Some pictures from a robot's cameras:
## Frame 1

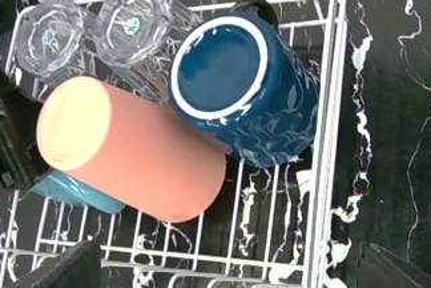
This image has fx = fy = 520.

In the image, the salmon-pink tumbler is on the left.
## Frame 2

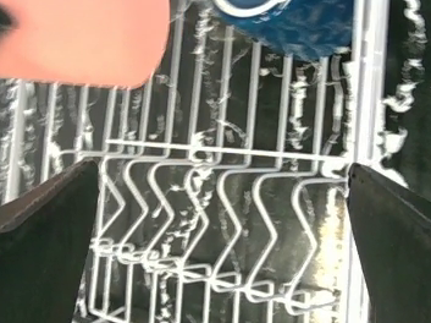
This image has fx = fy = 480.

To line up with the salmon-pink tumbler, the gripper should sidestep left.
